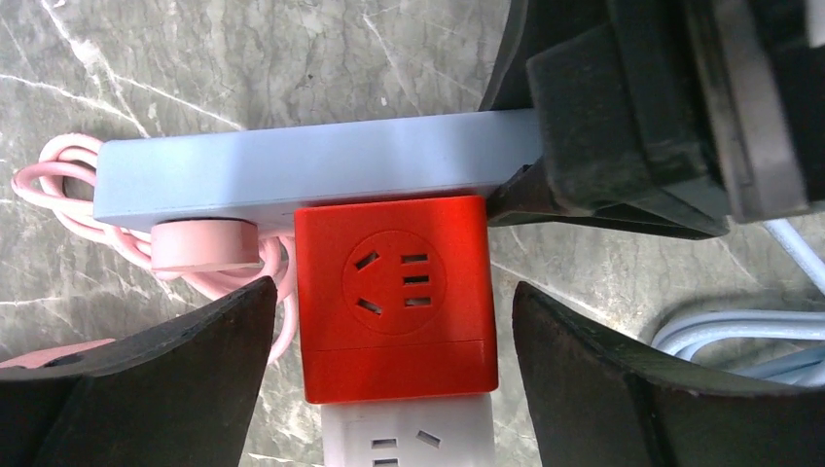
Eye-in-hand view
The pink round plug seen at 210,245 is approximately 1.6 cm in width.
The distance from the camera to the pink round plug seen at 210,245 is 13.3 cm.
The pale blue-grey power strip seen at 247,175 sits 13.2 cm from the camera.
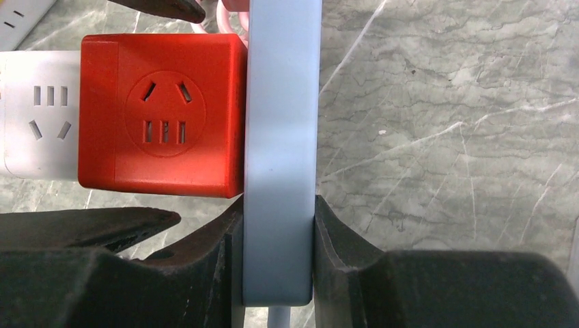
The red cube socket seen at 163,80 is approximately 5.9 cm in width.
The distance from the camera to the white socket block seen at 39,73 is 11.3 cm.
The red cube socket seen at 163,80 sits 10.3 cm from the camera.
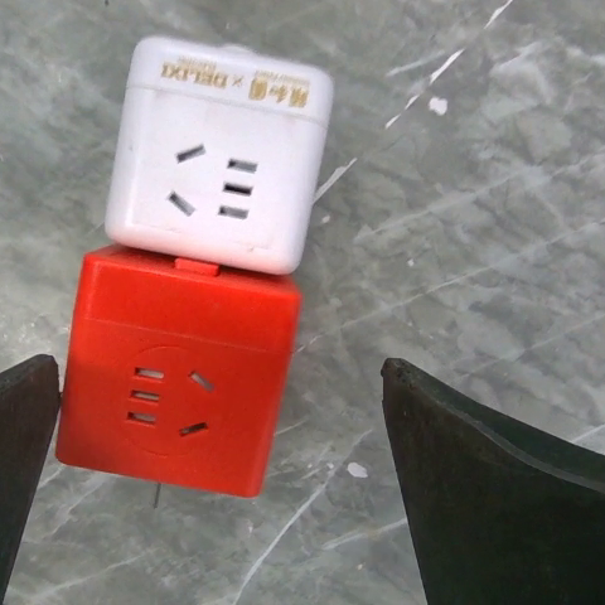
The plug seen at 227,107 is approximately 5.5 cm in width.
The distance from the camera to the plug seen at 227,107 is 14.6 cm.
